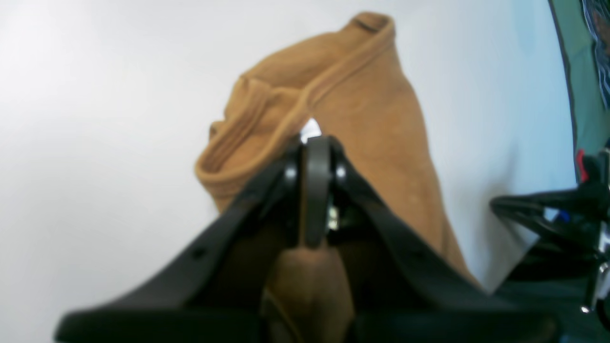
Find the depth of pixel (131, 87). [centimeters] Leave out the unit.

12.0

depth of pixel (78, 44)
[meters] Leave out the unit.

0.110

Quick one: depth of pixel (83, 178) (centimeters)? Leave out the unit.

11.0

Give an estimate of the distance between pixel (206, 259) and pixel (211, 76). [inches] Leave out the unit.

4.4

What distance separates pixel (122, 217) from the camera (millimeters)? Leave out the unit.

116

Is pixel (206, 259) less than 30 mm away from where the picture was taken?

No.

